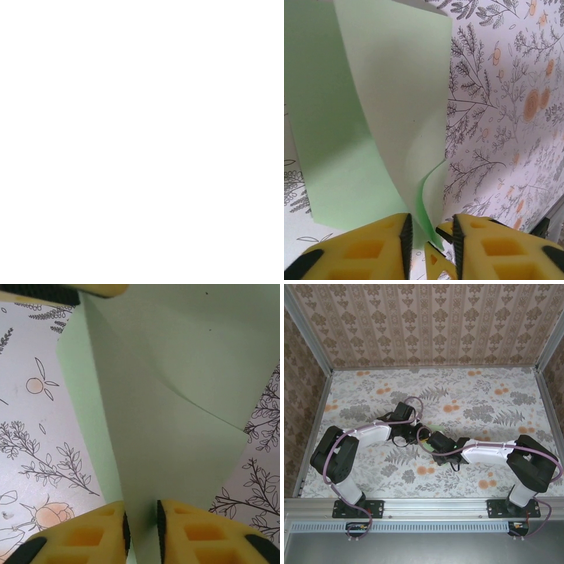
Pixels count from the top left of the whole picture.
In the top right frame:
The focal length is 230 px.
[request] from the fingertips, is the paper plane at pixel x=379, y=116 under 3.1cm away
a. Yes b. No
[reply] b
